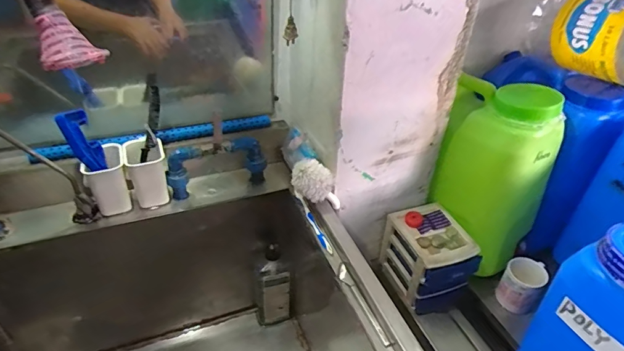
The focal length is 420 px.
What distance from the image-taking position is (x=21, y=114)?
81.1 cm

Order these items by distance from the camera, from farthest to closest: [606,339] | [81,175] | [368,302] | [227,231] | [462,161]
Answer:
[227,231] > [462,161] > [81,175] > [368,302] > [606,339]

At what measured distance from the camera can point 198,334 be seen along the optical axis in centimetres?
103.5

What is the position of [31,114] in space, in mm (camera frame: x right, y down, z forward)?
(-542, -119, 811)

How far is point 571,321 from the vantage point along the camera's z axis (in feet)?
1.846

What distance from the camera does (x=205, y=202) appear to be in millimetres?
862

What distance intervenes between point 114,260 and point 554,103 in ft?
2.997

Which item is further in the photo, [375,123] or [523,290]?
[523,290]

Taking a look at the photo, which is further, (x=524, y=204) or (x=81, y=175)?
(x=524, y=204)

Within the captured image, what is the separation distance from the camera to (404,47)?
0.710m

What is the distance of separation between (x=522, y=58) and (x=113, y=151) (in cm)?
94.1

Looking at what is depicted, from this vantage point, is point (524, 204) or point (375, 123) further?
point (524, 204)

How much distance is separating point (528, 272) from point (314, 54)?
2.073 ft

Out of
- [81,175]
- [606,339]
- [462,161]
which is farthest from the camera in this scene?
[462,161]

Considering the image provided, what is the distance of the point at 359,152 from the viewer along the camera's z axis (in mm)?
810

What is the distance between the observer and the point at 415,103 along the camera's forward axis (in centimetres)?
79.3

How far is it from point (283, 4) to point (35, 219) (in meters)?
0.642

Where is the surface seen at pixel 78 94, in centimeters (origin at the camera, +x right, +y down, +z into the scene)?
(-49.7, -17.2, 89.2)

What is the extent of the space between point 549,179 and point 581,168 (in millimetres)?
67

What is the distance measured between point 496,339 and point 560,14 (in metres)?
0.718

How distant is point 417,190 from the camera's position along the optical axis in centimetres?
95.1

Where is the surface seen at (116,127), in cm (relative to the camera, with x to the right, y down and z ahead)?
(-43.7, -10.7, 93.7)

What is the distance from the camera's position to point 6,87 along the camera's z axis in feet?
2.948
